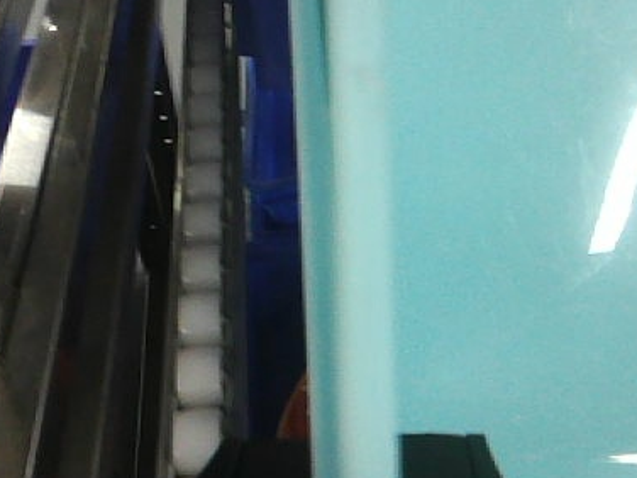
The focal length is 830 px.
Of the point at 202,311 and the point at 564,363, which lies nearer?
the point at 564,363

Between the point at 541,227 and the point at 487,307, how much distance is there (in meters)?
0.03

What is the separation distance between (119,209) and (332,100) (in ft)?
1.30

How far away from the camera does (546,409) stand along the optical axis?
0.721 ft

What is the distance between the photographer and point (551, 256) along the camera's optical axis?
206mm

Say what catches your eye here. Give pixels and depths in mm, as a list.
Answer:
- roller track (202,304): 453 mm
- pale teal panel (612,268): 206 mm

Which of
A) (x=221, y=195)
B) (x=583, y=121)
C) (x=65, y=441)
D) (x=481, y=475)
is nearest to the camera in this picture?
(x=481, y=475)

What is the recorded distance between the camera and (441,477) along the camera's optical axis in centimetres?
9.2

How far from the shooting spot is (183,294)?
18.02 inches

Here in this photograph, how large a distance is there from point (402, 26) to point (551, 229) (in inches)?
2.42

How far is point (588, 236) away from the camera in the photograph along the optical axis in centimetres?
20.6

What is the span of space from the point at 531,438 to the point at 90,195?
29.5cm

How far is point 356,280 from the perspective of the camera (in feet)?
0.26

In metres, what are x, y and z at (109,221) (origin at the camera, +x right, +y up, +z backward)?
(-0.113, 0.010, -0.454)

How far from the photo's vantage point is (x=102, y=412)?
0.39 metres

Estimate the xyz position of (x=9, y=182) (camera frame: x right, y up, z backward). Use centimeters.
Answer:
(-16.0, 2.9, -44.0)

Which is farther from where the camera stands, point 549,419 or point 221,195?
point 221,195

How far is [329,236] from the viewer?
0.268ft
